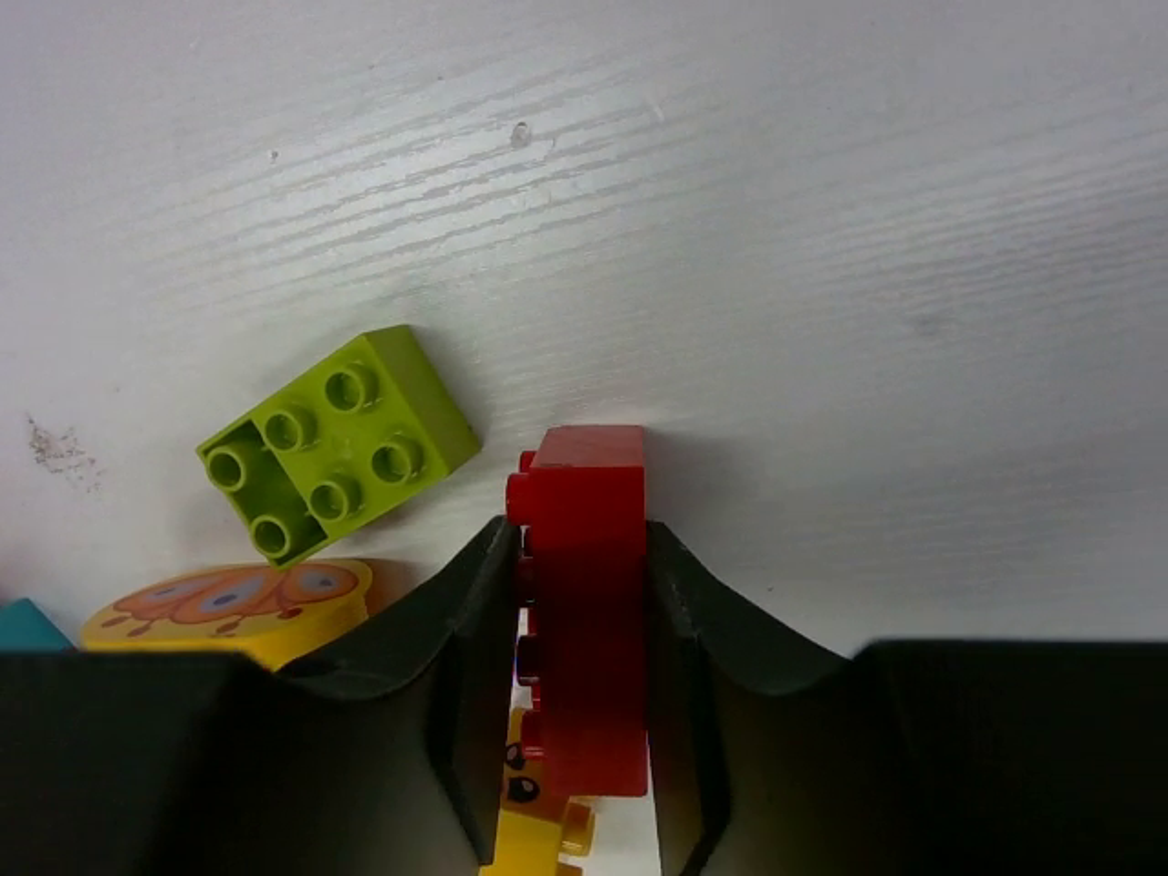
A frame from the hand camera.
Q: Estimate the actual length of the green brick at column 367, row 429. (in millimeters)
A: close to 49mm
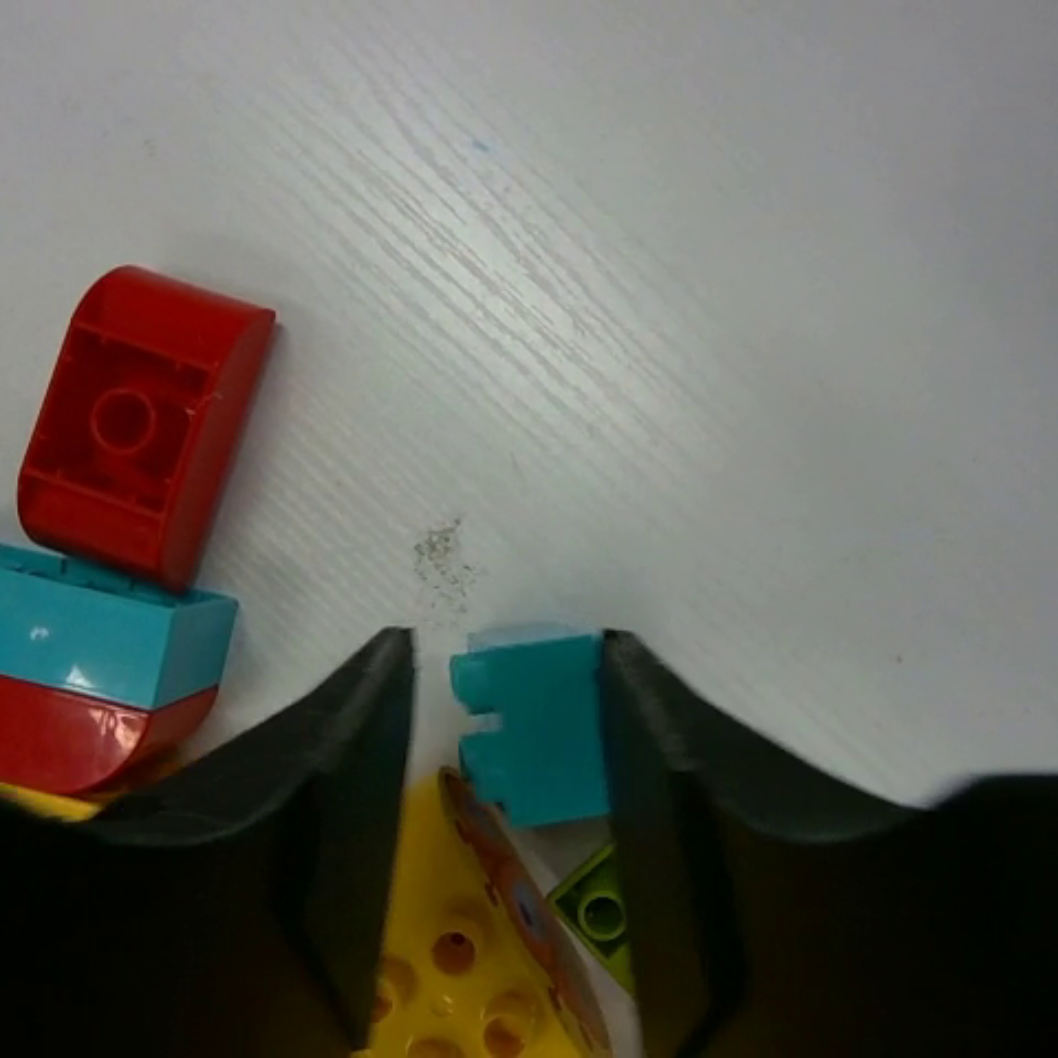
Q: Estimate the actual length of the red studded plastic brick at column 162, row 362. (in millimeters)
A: close to 56mm
